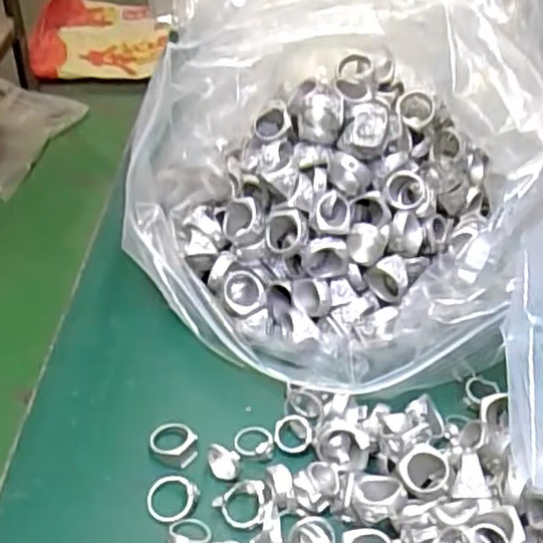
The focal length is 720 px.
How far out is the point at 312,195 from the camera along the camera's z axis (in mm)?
433

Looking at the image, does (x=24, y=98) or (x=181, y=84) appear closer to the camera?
(x=181, y=84)

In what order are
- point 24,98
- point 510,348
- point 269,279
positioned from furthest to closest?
point 24,98 > point 269,279 > point 510,348

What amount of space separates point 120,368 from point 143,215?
0.097m

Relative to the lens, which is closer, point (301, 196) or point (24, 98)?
point (301, 196)

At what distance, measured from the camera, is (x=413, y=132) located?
18.66 inches

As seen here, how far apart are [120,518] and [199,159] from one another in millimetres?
213

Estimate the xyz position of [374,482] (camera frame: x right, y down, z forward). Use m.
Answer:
(0.052, 0.107, 0.360)

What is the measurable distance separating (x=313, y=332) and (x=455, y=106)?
14.9 cm

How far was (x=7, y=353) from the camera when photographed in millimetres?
1315

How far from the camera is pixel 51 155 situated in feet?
5.328

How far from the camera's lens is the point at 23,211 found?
5.049 ft

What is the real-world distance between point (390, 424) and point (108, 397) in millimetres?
157

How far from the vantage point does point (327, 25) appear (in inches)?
16.17

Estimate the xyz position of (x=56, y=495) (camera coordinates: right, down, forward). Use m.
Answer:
(-0.108, 0.113, 0.361)

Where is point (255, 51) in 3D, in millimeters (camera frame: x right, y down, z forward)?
(-9, -123, 418)

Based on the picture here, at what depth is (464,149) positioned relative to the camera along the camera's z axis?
0.462m

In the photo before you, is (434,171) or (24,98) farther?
(24,98)

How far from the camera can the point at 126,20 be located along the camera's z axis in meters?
1.938

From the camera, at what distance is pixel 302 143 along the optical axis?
17.63 inches

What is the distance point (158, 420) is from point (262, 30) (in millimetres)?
227

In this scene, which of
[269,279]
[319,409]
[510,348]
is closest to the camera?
[510,348]

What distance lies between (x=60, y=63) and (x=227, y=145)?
61.74 inches
